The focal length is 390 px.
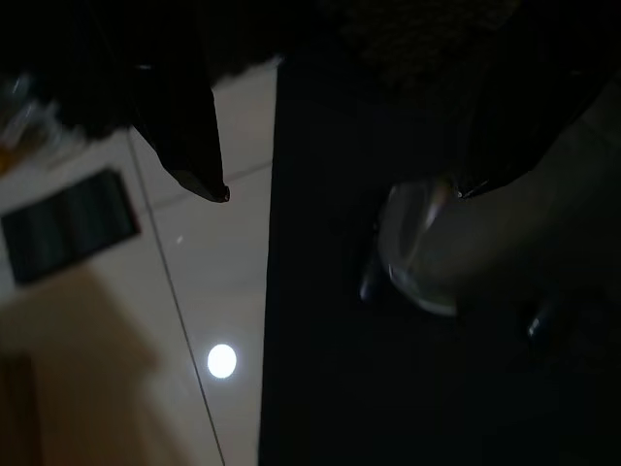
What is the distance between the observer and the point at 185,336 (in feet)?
1.924

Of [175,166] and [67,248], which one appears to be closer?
[175,166]

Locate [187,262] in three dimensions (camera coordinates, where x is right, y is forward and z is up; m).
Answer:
(-0.199, 0.615, -0.036)

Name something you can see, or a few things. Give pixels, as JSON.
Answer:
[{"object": "dark mat", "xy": [330, 321]}]

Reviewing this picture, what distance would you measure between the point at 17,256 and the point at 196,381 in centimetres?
35.4

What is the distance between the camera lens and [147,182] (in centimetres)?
64.1

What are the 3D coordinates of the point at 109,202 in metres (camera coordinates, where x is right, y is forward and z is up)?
(-0.335, 0.631, 0.063)

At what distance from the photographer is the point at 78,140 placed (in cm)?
65.2

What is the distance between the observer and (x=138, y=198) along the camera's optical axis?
25.12 inches

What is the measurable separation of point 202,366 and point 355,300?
0.828ft

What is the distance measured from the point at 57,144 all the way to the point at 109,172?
0.105 m

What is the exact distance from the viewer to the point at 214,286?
1.981 ft

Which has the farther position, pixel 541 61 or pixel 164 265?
pixel 164 265

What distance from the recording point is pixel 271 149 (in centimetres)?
65.1

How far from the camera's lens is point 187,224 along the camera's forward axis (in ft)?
2.061

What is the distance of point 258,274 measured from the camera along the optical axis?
605 millimetres

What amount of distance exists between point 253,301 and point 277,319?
0.153ft
